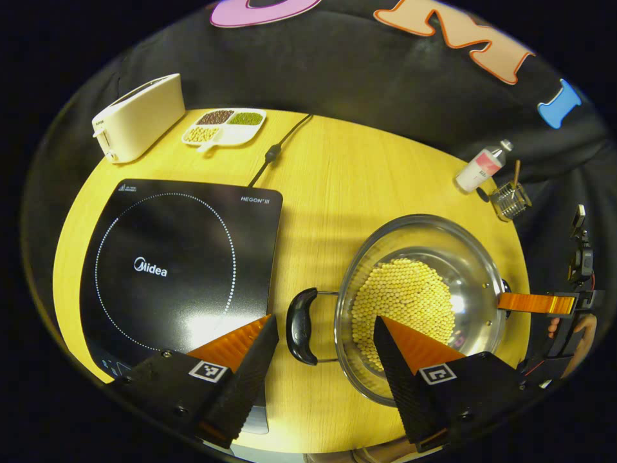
Query: How do pixel <240, 332> and the steel pot at <476, 257> compare, which is closer to the camera?
Result: pixel <240, 332>
Query: In terms of distance from the camera, does pixel <302, 268> exceed the black induction cooktop at <174, 264>?
Result: yes
Query: the depth at pixel <432, 317>?
Result: 0.219 meters
Query: Straight-line distance, the black induction cooktop at <174, 264> to the steel pot at <476, 257>?
Result: 0.375 meters
Query: Pixel <260, 341> or pixel <315, 233>, which one's closer?
Result: pixel <260, 341>
Query: Camera-to-pixel <389, 276> range?
Result: 0.239 meters
Query: How far is pixel <315, 233> located from pixel <260, 341>?
Result: 0.186 meters
